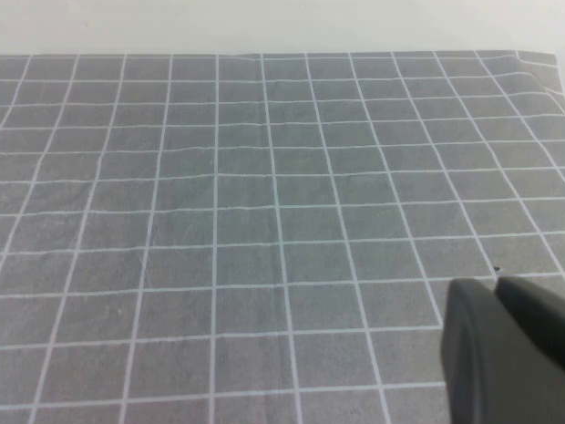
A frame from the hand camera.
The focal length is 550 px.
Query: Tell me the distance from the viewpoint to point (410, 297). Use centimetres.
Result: 36.3
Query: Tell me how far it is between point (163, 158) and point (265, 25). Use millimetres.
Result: 216
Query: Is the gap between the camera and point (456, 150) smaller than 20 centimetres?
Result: no
